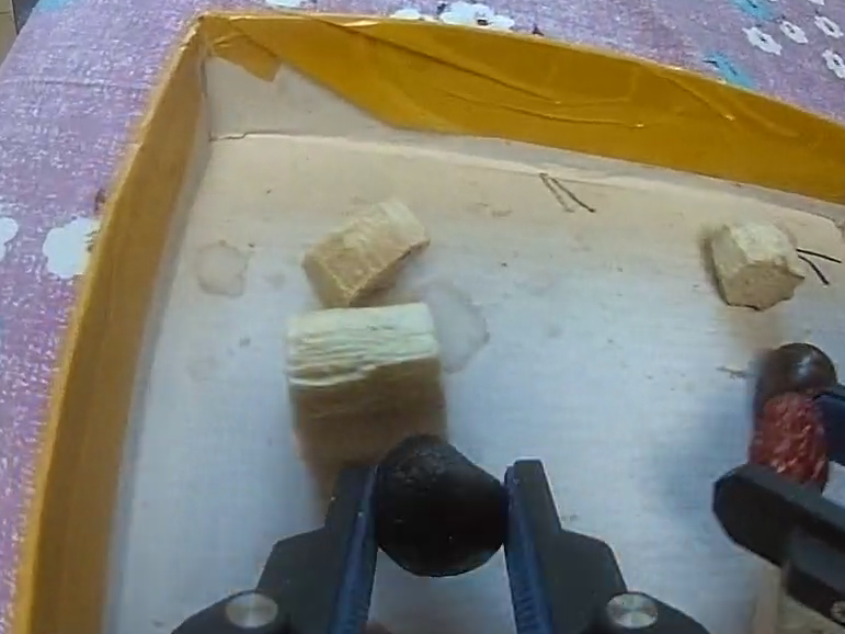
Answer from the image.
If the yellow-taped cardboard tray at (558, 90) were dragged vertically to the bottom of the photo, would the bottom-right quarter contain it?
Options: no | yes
yes
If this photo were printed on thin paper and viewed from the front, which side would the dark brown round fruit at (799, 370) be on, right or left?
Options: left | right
right
